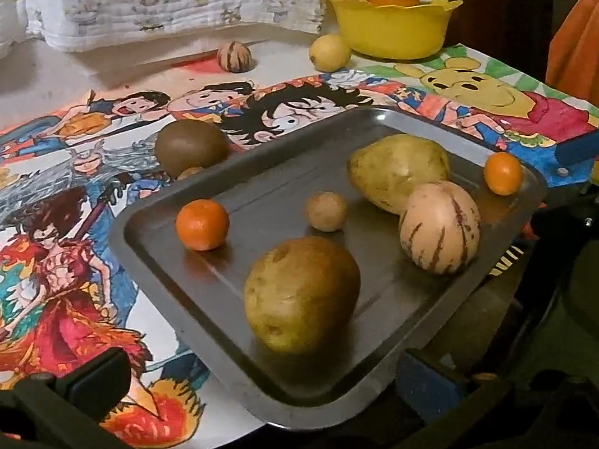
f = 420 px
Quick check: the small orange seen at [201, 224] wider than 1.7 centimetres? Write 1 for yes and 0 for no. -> 1
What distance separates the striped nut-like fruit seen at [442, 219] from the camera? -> roughly 21.1 centimetres
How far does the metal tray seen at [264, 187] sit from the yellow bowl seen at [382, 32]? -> roughly 38.7 centimetres
